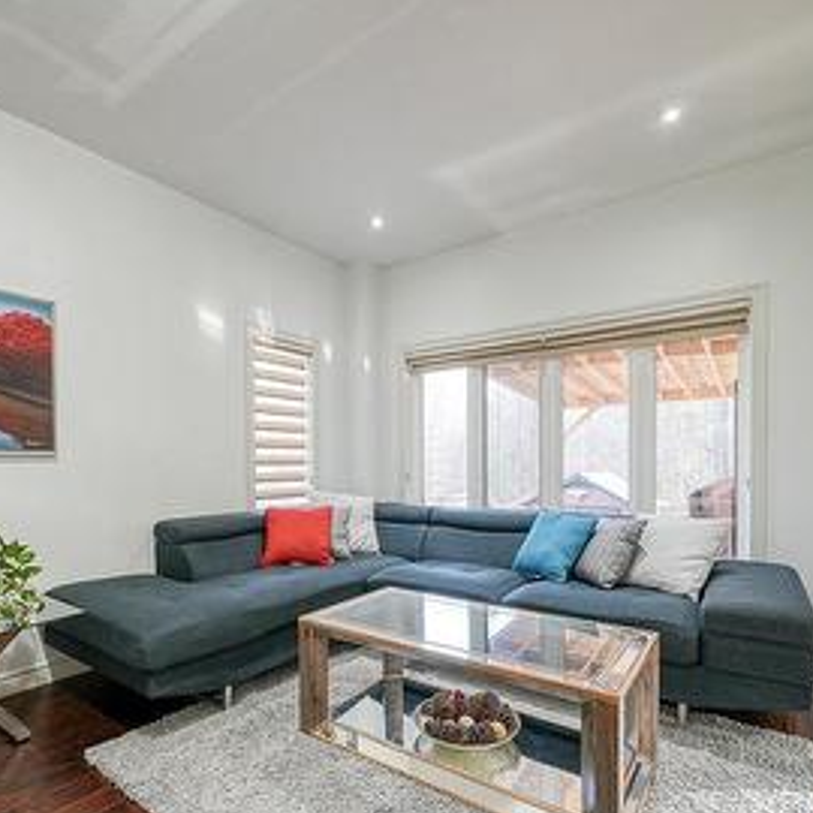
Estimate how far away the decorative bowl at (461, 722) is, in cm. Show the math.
Endpoints: (415, 716), (520, 722)
Physical size ~ 33.2 cm
Apparent size = sqrt((520 - 415)**2 + (722 - 716)**2) = 105 px
Focal length ~ 560 px
Depth = focal length * physical size / apparent size = 560 * 33.2 / 105 = 177.1 cm
